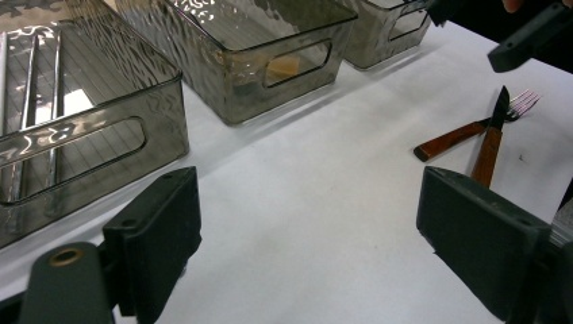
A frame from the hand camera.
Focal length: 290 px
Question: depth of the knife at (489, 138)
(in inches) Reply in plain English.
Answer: Roughly 11.7 in.

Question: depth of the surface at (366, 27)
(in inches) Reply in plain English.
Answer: Roughly 13.0 in.

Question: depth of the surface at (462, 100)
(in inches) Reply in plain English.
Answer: Roughly 14.0 in.

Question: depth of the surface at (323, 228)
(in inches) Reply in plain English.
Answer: Roughly 8.6 in.

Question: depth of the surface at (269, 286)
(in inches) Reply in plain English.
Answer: Roughly 7.3 in.

